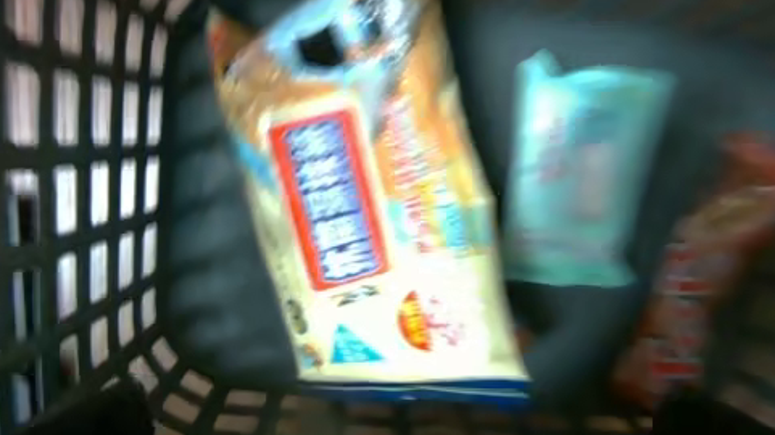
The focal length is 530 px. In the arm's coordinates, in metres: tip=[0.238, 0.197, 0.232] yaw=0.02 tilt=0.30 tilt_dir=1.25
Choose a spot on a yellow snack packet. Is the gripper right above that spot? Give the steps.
Yellow snack packet: at (361, 194)
Spot straight below the gripper: (362, 241)
Offset right in the picture ≈ -0.001 m
Offset up in the picture ≈ 0.023 m
Picture right, in the arm's axes = (cos(yaw), sin(yaw)) = (cos(0.02), sin(0.02)) = (1.000, 0.020)
Picture up, in the arm's axes = (-sin(yaw), cos(yaw)) = (-0.020, 1.000)
Move = offset right × picture right + offset up × picture up = -0.001 × (1.000, 0.020) + 0.023 × (-0.020, 1.000) = (-0.001, 0.023) m
Goal = tip + move = (0.238, 0.197) + (-0.001, 0.023) = (0.237, 0.220) m
Length of the move = √((-0.001)² + 0.023²) = 0.023 m
Lined up (within 0.02 m)? 0.023 ≥ 0.02, so no
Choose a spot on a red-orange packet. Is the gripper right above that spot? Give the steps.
Red-orange packet: at (709, 285)
Spot straight below the gripper: (362, 241)
Offset right in the picture ≈ 0.210 m
Offset up in the picture ≈ -0.036 m
Picture right, in the arm's axes = (cos(yaw), sin(yaw)) = (cos(0.02), sin(0.02)) = (1.000, 0.020)
Picture up, in the arm's axes = (-sin(yaw), cos(yaw)) = (-0.020, 1.000)
Move = offset right × picture right + offset up × picture up = 0.210 × (1.000, 0.020) + (-0.036) × (-0.020, 1.000) = (0.211, -0.032) m
Goal = tip + move = (0.238, 0.197) + (0.211, -0.032) = (0.449, 0.165) m
Length of the move = √(0.211² + (-0.032)²) = 0.213 m
Lined up (within 0.02 m)? 0.213 ≥ 0.02, so no
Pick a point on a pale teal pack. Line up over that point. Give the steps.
Pale teal pack: at (580, 179)
Spot straight below the gripper: (362, 241)
Offset right in the picture ≈ 0.121 m
Offset up in the picture ≈ 0.028 m
Picture right, in the arm's axes = (cos(yaw), sin(yaw)) = (cos(0.02), sin(0.02)) = (1.000, 0.020)
Picture up, in the arm's axes = (-sin(yaw), cos(yaw)) = (-0.020, 1.000)
Move = offset right × picture right + offset up × picture up = 0.121 × (1.000, 0.020) + 0.028 × (-0.020, 1.000) = (0.120, 0.030) m
Goal = tip + move = (0.238, 0.197) + (0.120, 0.030) = (0.358, 0.227) m
Length of the move = √(0.120² + 0.030²) = 0.124 m
Lined up already (within 0.02 m)? 0.124 ≥ 0.02, so no
